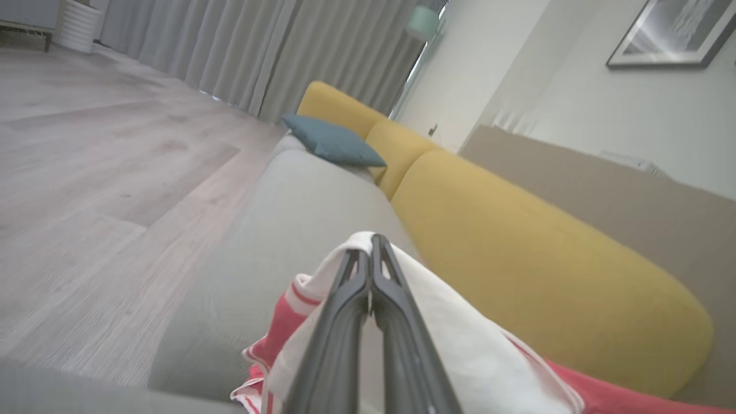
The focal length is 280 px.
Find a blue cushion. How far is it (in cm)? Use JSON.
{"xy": [333, 141], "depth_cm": 145.5}
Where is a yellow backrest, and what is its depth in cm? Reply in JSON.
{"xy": [518, 242], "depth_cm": 67.0}
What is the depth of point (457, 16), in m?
2.608
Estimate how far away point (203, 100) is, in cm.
271.0
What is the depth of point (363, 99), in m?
3.330
